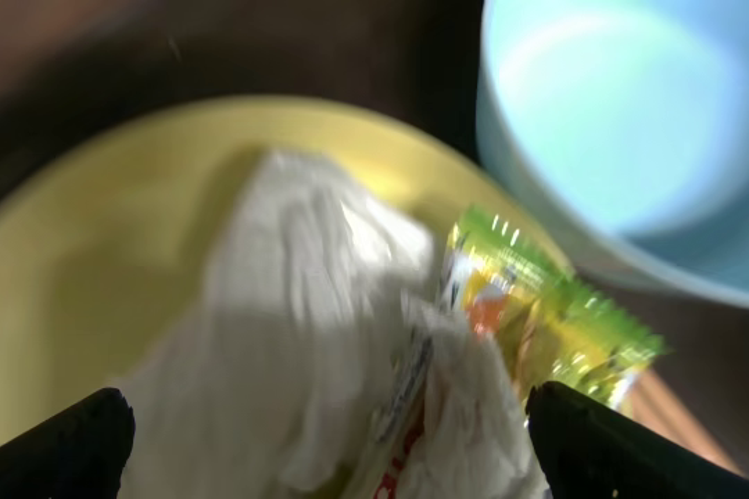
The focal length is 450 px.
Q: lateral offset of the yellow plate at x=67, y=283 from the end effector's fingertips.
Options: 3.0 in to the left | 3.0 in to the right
3.0 in to the left
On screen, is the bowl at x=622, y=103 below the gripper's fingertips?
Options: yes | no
no
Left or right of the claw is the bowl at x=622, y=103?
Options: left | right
right
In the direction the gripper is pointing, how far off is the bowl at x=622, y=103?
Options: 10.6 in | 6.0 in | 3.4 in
3.4 in
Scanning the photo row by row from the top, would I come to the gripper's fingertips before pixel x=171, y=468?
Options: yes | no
yes
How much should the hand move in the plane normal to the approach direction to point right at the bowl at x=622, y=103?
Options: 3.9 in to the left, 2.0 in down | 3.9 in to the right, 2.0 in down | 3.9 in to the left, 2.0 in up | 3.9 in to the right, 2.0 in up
3.9 in to the right, 2.0 in up
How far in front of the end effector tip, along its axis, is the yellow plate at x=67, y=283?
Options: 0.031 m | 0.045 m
0.045 m
